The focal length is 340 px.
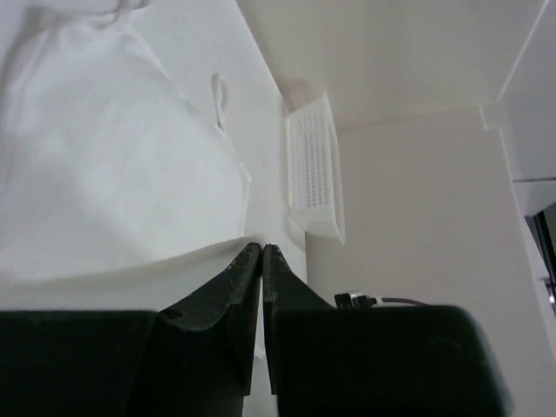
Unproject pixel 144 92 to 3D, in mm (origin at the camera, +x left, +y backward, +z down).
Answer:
(117, -310, -111)

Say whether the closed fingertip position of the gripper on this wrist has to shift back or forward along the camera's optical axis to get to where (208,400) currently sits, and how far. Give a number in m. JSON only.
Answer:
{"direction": "back", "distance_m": 0.087}

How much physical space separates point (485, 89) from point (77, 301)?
100.9 centimetres

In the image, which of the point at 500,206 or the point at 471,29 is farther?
the point at 500,206

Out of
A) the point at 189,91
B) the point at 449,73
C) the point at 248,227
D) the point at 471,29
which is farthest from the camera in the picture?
the point at 449,73

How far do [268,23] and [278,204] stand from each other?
0.358 m

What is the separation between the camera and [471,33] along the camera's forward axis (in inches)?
27.22

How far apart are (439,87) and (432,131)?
0.137m

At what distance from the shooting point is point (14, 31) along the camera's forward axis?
0.198m

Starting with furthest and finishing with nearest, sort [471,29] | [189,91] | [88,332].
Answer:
[471,29] → [189,91] → [88,332]

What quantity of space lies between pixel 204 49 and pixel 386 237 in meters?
0.679

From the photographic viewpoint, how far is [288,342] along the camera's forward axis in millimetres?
40

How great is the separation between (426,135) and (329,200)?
0.429 meters

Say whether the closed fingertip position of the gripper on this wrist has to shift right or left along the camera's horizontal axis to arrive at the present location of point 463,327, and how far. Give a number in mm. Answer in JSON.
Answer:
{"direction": "right", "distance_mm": 24}

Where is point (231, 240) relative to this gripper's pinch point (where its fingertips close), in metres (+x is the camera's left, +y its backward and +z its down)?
(0.049, -0.304, 0.019)

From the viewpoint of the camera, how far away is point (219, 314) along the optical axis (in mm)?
73

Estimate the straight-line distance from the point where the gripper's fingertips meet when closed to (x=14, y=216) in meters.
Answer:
0.145

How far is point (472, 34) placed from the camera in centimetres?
69.4

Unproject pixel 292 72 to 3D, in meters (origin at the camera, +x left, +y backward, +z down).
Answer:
(-0.049, -0.797, -0.332)

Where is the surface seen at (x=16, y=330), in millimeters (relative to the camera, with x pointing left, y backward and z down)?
(25, -33, 12)

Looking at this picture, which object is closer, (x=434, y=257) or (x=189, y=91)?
(x=189, y=91)

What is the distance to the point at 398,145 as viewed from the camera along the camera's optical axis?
3.185ft

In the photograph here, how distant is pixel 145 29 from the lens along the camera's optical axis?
0.319m

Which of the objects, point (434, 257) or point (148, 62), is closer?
point (148, 62)

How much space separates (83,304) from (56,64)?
0.526 feet

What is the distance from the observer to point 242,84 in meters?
0.563

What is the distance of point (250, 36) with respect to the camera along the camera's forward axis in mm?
631
